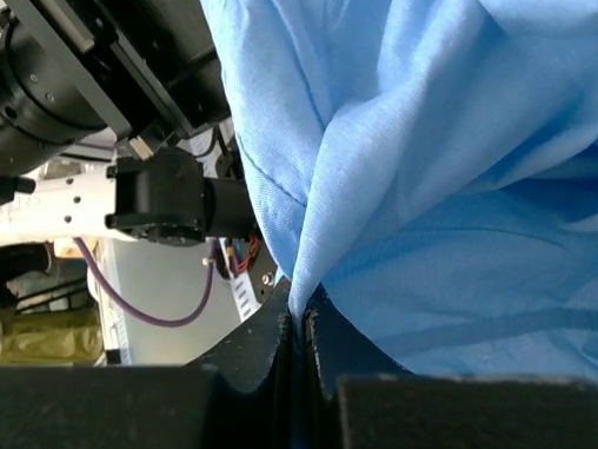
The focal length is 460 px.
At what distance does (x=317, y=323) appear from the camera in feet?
0.33

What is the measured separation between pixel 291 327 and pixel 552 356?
158mm

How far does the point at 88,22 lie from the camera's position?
17.0cm

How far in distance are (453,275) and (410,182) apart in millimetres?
62

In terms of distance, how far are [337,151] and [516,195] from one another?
0.12m

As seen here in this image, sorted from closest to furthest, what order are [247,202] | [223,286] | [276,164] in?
[276,164], [247,202], [223,286]

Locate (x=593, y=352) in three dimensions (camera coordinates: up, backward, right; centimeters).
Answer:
(-5.8, -20.3, 13.3)

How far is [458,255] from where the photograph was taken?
0.20 m

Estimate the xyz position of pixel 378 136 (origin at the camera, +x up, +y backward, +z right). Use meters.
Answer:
(0.025, -0.129, 0.022)

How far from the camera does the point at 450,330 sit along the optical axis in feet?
0.65

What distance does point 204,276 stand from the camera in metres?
0.60

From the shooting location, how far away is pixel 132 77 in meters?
0.19

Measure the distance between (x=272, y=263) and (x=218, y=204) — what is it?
0.264ft

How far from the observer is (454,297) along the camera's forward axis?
0.650 ft

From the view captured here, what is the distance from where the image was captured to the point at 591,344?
0.669 ft

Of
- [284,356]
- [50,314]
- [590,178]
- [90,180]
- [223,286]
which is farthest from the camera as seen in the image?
[50,314]

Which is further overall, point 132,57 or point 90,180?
point 90,180

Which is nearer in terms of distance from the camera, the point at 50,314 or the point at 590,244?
the point at 590,244

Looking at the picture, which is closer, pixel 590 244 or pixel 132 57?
pixel 132 57

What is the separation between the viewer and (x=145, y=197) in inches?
16.13

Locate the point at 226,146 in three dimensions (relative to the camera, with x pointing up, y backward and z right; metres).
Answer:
(0.095, -0.565, -0.088)

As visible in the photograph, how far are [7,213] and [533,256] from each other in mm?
432
